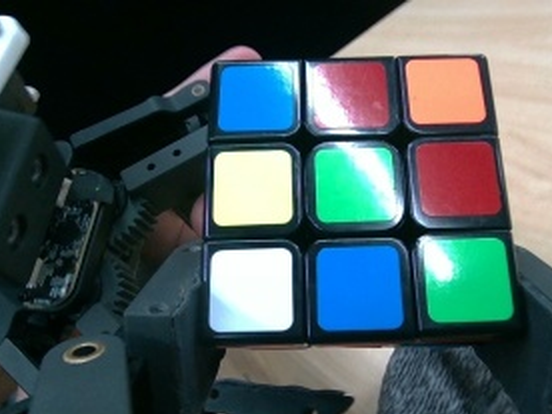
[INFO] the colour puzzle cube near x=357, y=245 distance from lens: 8.0 cm
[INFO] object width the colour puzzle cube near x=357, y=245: 5.6 cm
